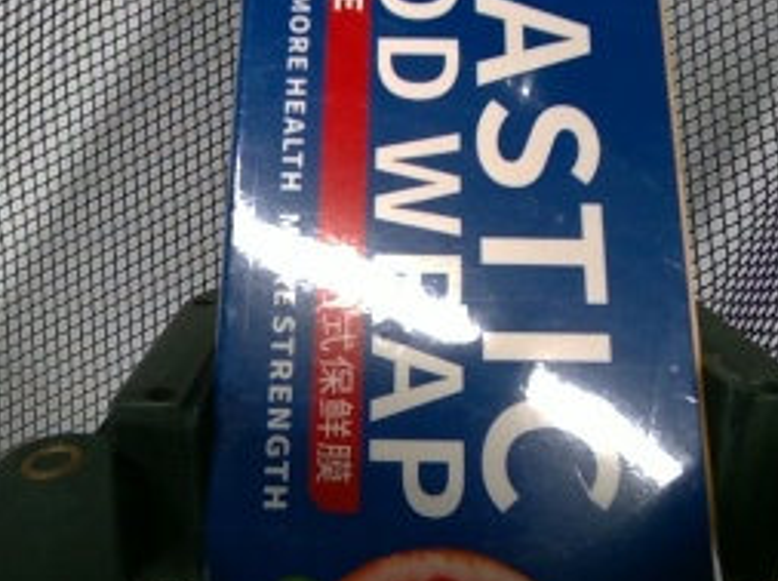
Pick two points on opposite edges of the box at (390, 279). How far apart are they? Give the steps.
Physical size ~ 4.4 cm
Opposite edges: (222, 279), (690, 279)
Apparent size = 690 - 222 = 468 px
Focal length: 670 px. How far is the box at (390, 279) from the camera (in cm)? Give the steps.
Depth = focal length * physical size / apparent size = 670 * 4.4 / 468 = 6.3 cm
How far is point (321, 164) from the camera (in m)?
0.064
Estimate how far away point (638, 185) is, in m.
0.064
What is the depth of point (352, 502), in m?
0.058
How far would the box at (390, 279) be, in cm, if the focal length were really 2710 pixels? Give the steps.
Depth = focal length * physical size / apparent size = 2710 * 4.4 / 468 = 25.5 cm
